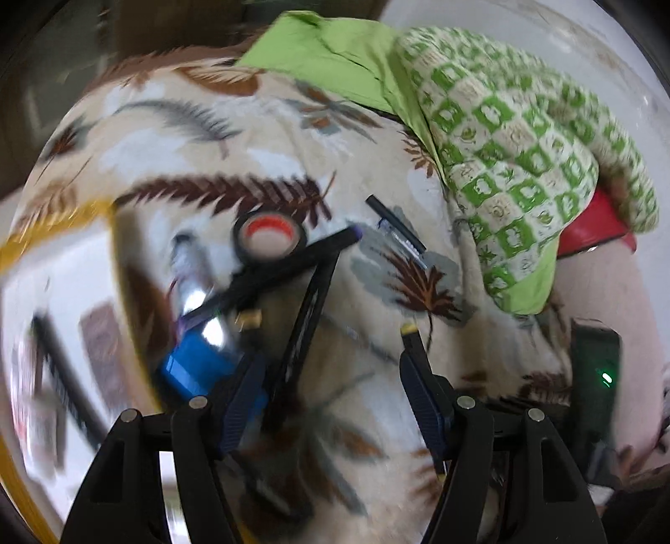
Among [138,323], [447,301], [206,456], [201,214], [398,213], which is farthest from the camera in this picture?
[398,213]

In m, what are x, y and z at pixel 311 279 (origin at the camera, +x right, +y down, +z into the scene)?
(-0.015, -0.002, 0.190)

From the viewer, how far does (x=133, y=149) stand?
0.194 metres

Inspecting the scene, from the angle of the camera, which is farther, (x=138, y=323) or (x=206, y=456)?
(x=138, y=323)

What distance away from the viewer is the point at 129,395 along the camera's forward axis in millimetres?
112

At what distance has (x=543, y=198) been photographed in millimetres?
214

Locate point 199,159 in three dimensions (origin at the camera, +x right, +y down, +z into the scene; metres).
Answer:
(-0.136, -0.126, 0.216)

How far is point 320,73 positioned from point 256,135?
198mm

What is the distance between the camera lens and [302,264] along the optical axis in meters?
0.182

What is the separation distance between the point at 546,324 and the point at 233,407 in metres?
0.424

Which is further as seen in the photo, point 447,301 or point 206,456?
point 447,301

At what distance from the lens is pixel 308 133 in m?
0.272

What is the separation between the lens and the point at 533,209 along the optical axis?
223mm

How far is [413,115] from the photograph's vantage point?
1.029 feet

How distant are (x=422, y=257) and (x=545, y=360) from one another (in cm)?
26.0

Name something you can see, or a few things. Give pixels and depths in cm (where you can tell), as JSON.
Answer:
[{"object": "brown tube", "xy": [103, 347]}, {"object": "tape roll", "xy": [268, 237], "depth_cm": 19.8}]

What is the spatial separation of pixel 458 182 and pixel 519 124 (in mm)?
121

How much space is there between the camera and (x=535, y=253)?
23.7 cm
